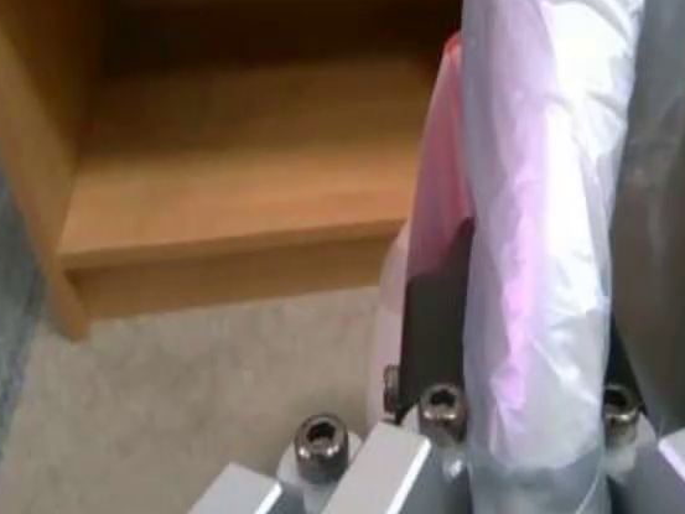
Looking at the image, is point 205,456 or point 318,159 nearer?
point 205,456

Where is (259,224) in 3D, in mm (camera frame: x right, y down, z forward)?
(-64, -19, 501)

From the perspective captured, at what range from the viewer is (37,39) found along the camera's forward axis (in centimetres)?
47.9

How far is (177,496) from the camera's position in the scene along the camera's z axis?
45.0 centimetres

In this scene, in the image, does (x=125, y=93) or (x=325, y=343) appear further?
(x=125, y=93)

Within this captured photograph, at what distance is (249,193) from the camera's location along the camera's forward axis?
52.4cm

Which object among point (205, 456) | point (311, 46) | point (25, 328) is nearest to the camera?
point (205, 456)

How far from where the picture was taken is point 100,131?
0.575 meters

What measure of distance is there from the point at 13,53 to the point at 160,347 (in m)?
0.192

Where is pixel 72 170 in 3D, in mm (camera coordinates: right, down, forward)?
(-217, -53, 531)

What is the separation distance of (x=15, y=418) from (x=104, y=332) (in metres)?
0.077

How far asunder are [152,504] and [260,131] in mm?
257

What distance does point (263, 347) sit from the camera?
1.705 feet

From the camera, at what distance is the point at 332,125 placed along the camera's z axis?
0.578m

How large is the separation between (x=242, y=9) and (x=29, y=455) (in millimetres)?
410

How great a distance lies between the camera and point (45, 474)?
0.466m

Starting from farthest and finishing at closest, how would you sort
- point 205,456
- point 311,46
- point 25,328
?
point 311,46, point 25,328, point 205,456

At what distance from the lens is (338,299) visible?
1.781ft

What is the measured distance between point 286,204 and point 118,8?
32.4 cm

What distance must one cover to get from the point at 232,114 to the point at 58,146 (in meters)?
0.147

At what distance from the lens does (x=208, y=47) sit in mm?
658

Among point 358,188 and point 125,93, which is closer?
point 358,188

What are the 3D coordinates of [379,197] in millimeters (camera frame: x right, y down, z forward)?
(33, -38, 518)
